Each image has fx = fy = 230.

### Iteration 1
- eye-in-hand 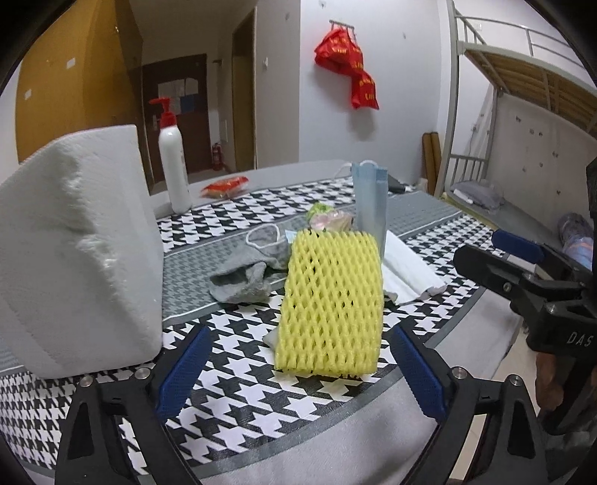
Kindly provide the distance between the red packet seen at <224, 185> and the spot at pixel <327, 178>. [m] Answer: 0.220m

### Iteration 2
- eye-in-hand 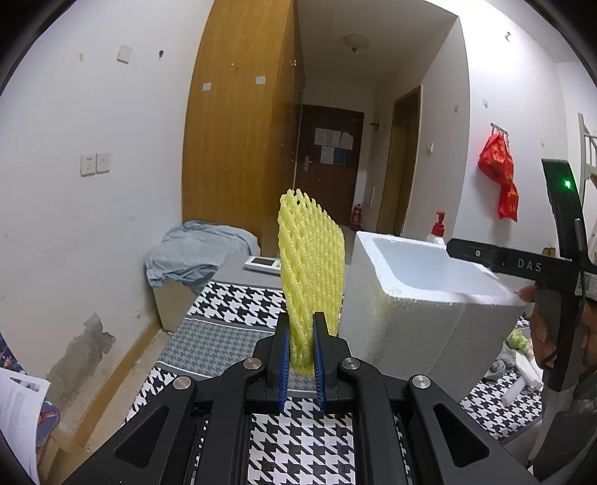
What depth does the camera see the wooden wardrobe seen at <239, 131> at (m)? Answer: 1.228m
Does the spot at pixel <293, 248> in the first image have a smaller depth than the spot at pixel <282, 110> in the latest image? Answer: yes
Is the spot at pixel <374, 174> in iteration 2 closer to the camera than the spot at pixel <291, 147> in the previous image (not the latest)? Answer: no

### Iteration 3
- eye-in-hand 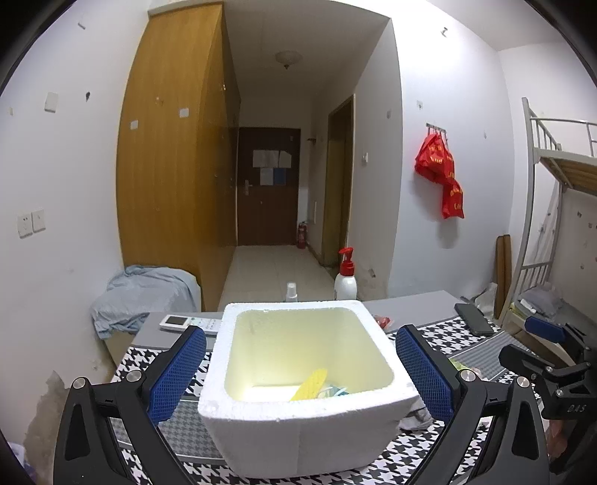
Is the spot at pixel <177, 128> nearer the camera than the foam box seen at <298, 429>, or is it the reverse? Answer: the foam box seen at <298, 429>
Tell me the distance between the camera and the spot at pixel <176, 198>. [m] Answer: 1.216m
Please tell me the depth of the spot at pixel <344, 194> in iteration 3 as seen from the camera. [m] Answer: 2.450m

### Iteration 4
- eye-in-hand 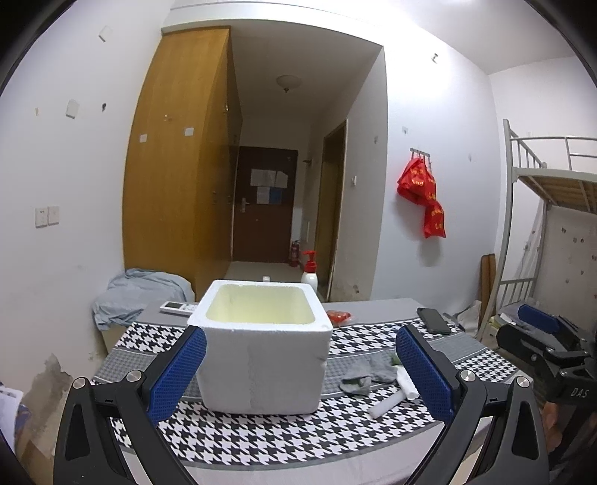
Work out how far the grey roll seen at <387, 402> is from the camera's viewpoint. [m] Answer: 0.313m
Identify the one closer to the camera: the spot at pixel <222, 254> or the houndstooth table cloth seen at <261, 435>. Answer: the houndstooth table cloth seen at <261, 435>
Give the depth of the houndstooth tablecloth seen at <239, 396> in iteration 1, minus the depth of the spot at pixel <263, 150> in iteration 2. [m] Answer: -1.151m
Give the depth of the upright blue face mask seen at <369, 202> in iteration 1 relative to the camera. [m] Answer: 0.191m
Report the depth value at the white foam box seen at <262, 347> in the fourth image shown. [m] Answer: 0.258m
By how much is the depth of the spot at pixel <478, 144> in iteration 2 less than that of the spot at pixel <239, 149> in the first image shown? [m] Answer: 1.492m
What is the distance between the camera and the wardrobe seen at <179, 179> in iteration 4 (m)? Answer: 1.312m
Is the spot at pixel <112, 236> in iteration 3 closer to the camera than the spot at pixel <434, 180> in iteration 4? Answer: yes
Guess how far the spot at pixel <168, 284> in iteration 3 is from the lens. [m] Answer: 1.158m
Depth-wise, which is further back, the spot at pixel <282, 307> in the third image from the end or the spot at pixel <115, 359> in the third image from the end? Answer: the spot at pixel <115, 359> in the third image from the end
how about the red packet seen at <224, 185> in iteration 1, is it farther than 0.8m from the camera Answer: no
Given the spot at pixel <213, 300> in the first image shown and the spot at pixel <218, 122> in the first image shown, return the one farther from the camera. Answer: the spot at pixel <218, 122> in the first image shown
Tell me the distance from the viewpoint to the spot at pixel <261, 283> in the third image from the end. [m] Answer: 0.478m
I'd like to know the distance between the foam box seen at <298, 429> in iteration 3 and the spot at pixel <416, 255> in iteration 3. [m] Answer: 1.615m
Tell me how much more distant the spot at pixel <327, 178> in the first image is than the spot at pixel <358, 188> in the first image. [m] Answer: 0.278m
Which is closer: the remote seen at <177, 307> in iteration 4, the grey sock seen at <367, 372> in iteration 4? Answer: the grey sock
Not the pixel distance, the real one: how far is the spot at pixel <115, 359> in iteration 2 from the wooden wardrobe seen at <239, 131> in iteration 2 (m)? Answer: 1.475m
